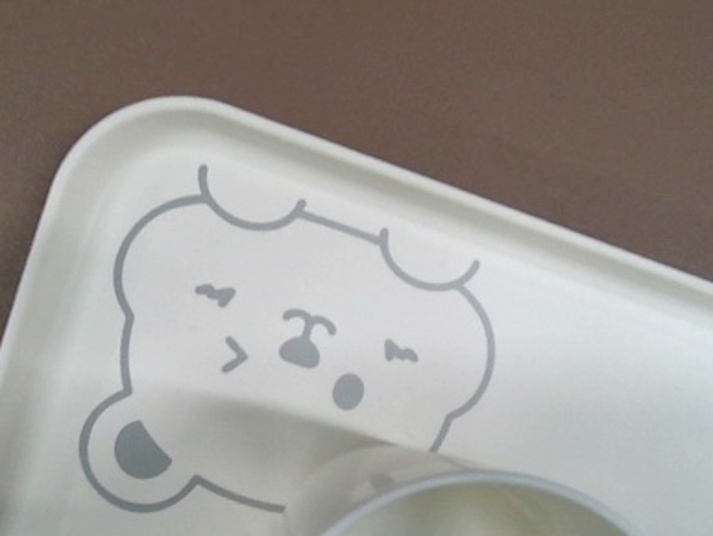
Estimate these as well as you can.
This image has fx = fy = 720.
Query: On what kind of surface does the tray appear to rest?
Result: The tray appears to rest on a plain brown surface.
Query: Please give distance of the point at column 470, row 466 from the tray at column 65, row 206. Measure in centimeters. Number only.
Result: 12.4
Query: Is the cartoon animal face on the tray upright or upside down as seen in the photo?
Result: Upside down
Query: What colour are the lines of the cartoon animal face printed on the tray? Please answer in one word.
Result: Grey
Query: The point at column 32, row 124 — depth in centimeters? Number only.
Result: 18.2
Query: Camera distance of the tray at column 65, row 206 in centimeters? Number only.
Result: 17.0
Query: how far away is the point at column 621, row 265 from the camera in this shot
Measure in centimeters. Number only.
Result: 19.7
